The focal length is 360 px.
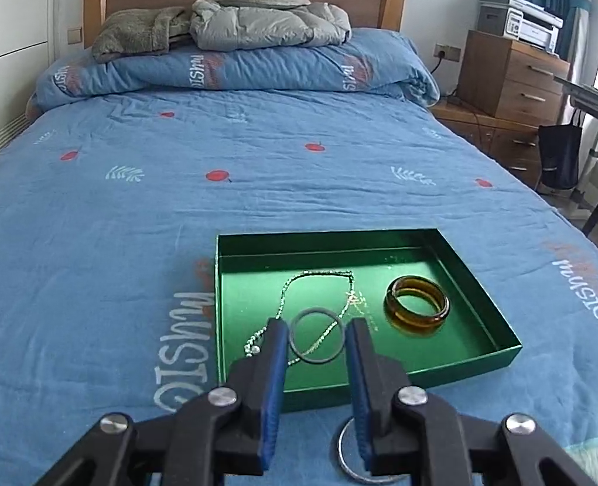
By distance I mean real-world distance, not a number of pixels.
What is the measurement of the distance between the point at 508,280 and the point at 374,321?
0.759 feet

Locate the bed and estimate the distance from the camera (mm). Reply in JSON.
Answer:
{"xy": [147, 220], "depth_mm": 498}

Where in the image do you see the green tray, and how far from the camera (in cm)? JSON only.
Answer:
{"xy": [475, 325], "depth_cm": 37.7}

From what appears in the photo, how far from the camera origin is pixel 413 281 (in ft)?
1.362

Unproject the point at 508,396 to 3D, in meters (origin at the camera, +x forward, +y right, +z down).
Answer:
(0.297, 0.211, 0.159)

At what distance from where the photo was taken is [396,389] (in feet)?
0.269

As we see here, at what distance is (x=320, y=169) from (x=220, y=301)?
15.36 inches

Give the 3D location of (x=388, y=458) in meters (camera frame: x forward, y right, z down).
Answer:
(0.064, 0.018, 0.045)

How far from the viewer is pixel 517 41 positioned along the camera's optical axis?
1.317 m

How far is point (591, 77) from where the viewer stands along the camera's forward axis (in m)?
1.423

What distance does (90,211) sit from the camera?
0.507 meters

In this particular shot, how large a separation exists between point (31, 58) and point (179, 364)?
1729mm

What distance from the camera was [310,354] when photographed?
1.107 feet

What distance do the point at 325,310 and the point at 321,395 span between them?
0.117m

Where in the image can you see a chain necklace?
(300, 302)

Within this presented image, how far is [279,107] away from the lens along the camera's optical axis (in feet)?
3.334

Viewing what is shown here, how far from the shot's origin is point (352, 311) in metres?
0.388

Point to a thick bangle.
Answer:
(417, 308)

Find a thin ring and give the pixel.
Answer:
[317,337]

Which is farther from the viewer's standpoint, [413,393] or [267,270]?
[267,270]

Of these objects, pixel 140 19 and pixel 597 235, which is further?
pixel 597 235

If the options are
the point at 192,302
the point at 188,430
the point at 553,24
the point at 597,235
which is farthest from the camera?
the point at 597,235
